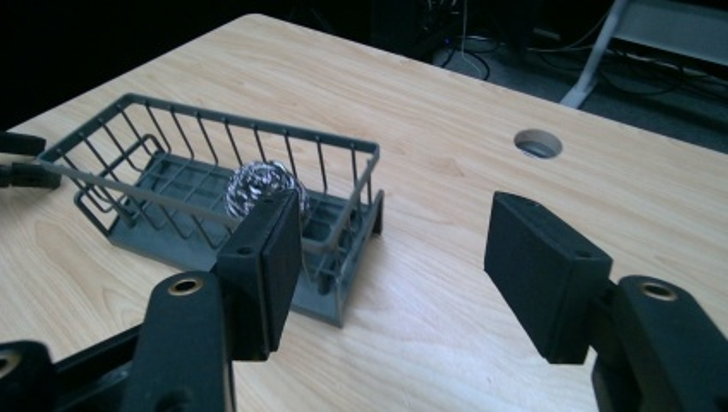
For pixel <524, 52> and pixel <565, 138>, how much farther from the camera is the first?
Answer:
approx. 43.0 in
Please tell me the depth of the steel-wool scrubber at <261, 184> as seen from the camera.
Answer:
approx. 9.2 in
Tell me whether pixel <579, 220> is closer to the camera than pixel <52, 112>.
Answer:
yes
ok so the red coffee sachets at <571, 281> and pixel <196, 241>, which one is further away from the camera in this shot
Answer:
red coffee sachets not visible
